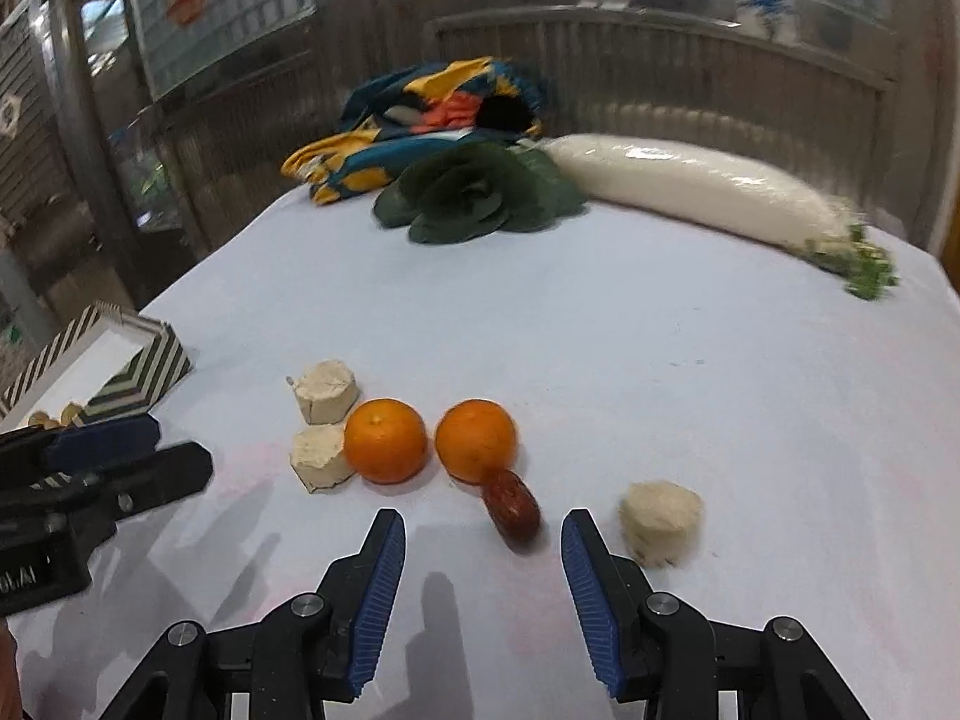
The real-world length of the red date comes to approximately 1.1 inches.
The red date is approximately 0.6 inches in width.
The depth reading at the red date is 5.6 inches.
